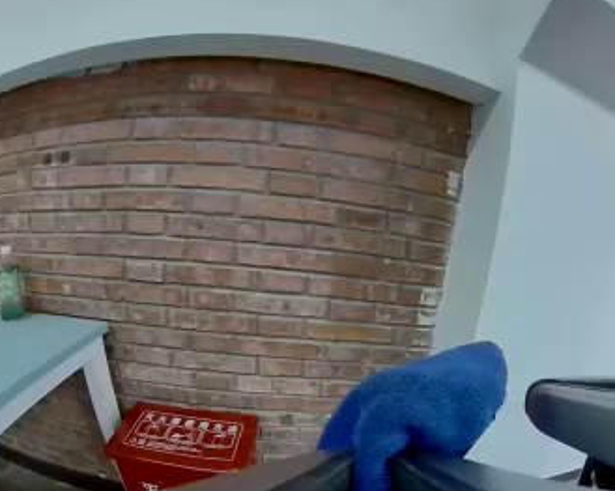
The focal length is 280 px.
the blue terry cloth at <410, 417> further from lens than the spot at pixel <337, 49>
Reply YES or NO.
NO.
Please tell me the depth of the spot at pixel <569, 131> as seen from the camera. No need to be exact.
Its depth is about 47 cm.
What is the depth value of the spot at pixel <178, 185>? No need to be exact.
Estimated at 71 cm.
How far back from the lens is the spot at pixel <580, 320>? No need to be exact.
About 49 cm from the camera.
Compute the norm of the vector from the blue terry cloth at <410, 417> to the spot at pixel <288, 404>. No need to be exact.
Roughly 77 cm in a straight line.
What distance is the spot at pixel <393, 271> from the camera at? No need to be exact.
70 cm, roughly.
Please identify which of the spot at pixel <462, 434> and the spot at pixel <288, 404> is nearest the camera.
Should be the spot at pixel <462, 434>.
